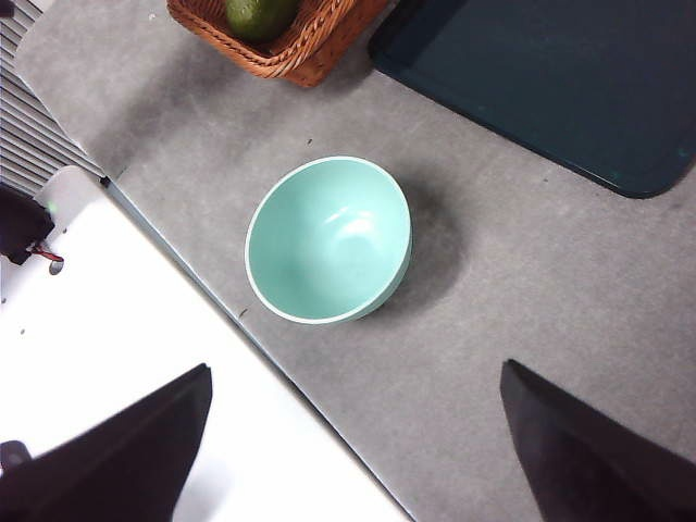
> How far is it, along the gripper's heading, from the fingertips to the teal bowl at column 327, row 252? A rough figure will do. Write numbers in words.
twenty-five centimetres
> gripper has to go right for the teal bowl?
no
